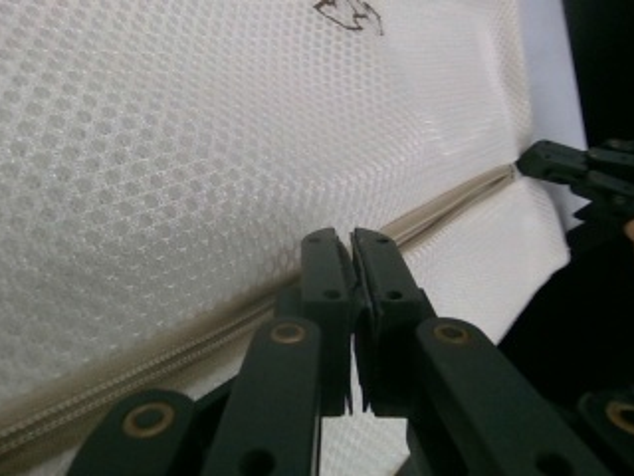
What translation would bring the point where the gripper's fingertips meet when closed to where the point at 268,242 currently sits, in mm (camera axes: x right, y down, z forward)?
(-23, -6, 34)

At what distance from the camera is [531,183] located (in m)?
0.321

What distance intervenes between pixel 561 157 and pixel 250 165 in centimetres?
24.6

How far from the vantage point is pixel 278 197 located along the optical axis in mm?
155

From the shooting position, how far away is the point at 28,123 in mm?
103

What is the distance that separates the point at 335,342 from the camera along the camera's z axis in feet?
0.263

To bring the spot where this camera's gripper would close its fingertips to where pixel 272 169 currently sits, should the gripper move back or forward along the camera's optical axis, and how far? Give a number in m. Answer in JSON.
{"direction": "forward", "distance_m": 0.041}

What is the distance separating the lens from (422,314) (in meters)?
0.080

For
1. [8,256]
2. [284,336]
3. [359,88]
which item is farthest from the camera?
[359,88]

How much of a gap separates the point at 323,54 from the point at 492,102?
0.517 ft

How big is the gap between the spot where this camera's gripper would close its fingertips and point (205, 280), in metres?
0.044

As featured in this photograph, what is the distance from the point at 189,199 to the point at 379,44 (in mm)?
133

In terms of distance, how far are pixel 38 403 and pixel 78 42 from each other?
90 millimetres

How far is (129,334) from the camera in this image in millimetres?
96

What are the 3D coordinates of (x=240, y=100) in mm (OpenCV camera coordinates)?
(-27, -48, 149)

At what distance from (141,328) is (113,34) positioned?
3.25 inches

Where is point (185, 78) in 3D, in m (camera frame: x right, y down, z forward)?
(-0.042, -0.051, 0.135)

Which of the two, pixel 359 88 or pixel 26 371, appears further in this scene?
pixel 359 88

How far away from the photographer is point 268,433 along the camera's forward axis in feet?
0.167

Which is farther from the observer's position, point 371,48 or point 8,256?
point 371,48

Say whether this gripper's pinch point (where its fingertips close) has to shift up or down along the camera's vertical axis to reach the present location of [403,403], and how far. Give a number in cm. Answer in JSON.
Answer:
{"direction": "down", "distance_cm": 2.3}

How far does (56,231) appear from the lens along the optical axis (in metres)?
0.105

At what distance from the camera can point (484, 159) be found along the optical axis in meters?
0.279

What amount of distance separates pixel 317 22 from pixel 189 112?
80mm

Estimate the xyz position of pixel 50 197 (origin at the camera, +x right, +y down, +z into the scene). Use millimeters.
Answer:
(-67, -10, 105)

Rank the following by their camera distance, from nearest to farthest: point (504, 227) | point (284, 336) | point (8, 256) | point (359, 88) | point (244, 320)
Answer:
point (284, 336) < point (8, 256) < point (244, 320) < point (359, 88) < point (504, 227)
